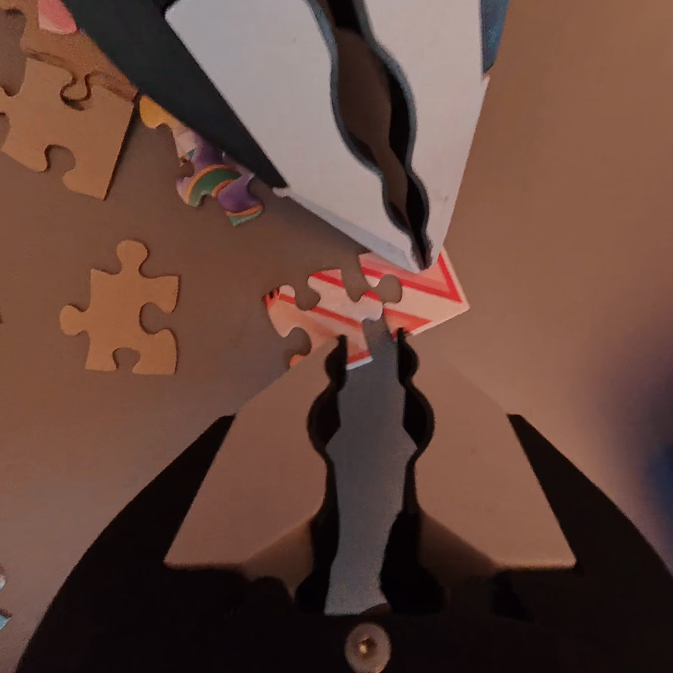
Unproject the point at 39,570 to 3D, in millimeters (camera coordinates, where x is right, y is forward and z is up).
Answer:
(-117, 161, -95)

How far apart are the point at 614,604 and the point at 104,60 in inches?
8.71

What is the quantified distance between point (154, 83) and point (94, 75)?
10.4 cm

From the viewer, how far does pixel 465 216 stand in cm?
16.1

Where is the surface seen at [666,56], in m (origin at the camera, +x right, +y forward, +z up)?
(0.135, 0.160, 0.112)

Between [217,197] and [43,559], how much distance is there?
16.0 cm

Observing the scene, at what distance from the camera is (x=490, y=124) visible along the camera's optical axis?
0.162 metres

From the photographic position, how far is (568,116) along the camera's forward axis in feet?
0.527

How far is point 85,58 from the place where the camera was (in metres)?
0.168

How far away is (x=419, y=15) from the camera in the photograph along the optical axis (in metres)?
0.091

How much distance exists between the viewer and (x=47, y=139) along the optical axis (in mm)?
166

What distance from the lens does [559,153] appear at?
160 mm

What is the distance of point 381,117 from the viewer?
0.164 meters

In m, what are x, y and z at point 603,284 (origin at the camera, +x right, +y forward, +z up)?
(0.112, 0.157, 0.021)

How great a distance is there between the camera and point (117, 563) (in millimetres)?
63
